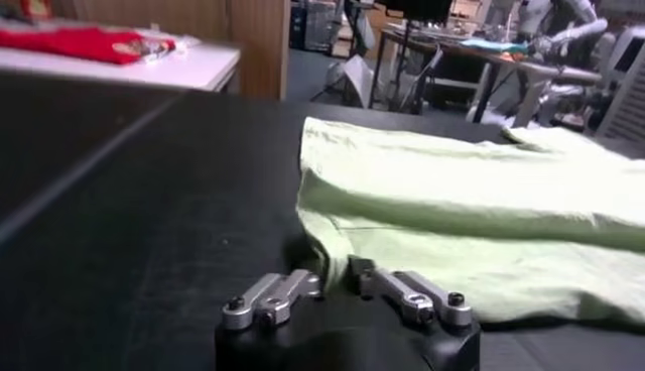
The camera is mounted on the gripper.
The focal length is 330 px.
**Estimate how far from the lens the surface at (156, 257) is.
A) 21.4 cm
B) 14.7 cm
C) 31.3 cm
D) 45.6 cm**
A

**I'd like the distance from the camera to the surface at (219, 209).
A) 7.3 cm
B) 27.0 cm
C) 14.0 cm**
B

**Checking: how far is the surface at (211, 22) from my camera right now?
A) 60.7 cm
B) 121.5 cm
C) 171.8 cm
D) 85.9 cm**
B

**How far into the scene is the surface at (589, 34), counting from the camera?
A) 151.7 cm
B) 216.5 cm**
B

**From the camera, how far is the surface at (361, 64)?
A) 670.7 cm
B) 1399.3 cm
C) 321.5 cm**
C

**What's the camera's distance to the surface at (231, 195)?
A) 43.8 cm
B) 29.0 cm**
B

